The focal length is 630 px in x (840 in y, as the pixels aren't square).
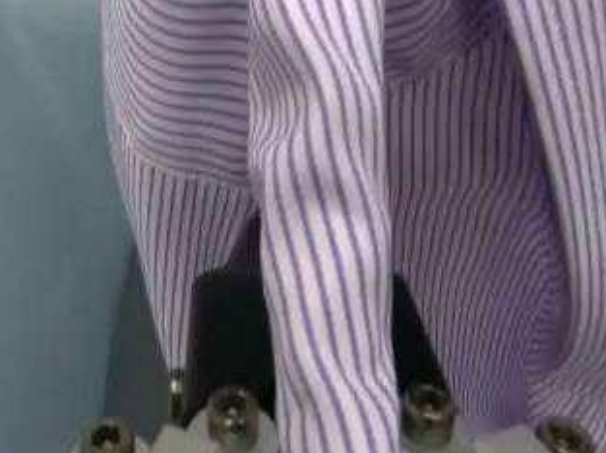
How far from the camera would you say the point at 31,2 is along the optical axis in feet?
2.734

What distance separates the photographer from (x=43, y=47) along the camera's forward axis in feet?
2.768

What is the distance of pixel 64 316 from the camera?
81.0 centimetres

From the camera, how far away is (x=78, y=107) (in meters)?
0.884

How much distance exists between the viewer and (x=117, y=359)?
898mm

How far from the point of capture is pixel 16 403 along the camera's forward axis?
686 millimetres

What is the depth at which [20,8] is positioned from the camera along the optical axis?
83.1cm
